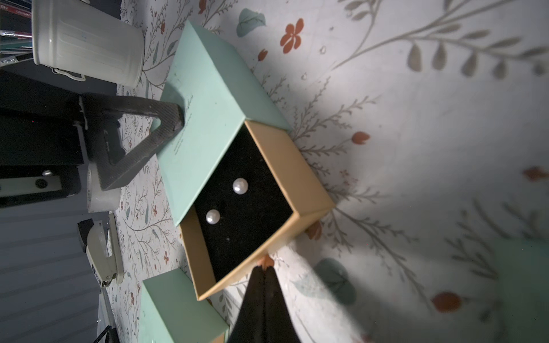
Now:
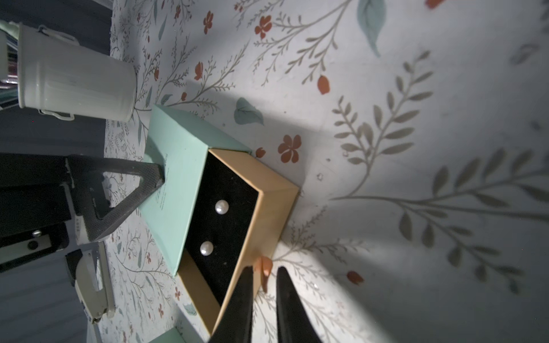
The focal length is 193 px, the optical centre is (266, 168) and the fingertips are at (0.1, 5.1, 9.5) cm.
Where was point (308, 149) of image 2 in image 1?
[310, 28]
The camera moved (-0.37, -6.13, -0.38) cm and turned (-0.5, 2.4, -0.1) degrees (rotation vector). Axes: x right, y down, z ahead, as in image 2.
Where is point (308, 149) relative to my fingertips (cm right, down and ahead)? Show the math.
In image 1: (310, 28)
Lens distortion: small
Corrected for the turn = (310, 28) rotated by (0.5, -2.4, 0.1) degrees = (302, 27)
Shift in y = 27 - 149 = -122 px
Pixels from centre = 27 - 168 = -141 px
Depth = (focal length * move down - pixels from centre * move ahead) / shift = (193 * (-6.13) - (-141) * (-0.38)) / (-122) = (-1183.09 - 53.58) / (-122) = -1236.67 / (-122) = 10.1 cm
Right of the camera = (x - centre x) * depth / focal length = (308 - 266) * 10.1 / 193 = 2.2 cm
Down from the camera = (y - centre y) * depth / focal length = (149 - 168) * 10.1 / 193 = -1.0 cm
From the fingertips = (right, down, depth) - fingertips = (2.2, -1.0, 10.1) - (0.1, 5.1, 9.5) = (2.1, -6.1, 0.6) cm
Would closing now pinch that exact spot? no
